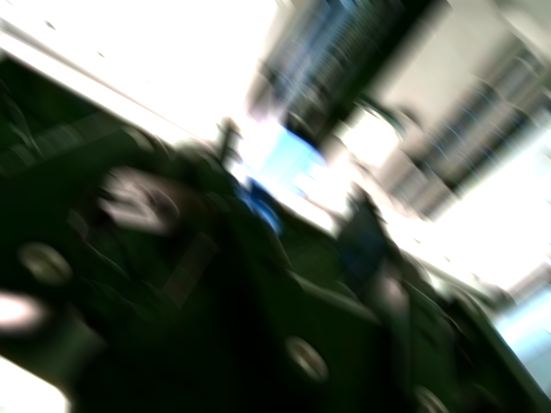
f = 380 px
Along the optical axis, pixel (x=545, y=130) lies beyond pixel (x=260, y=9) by 5cm.
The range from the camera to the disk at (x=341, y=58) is 14cm.
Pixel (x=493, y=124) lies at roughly 31cm from the camera.
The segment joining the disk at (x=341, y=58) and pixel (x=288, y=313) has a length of 10cm.
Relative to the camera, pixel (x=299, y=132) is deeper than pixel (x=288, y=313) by 8cm.
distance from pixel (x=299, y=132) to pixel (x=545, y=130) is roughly 27cm
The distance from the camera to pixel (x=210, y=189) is 10cm.
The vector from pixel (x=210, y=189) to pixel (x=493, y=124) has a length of 29cm.
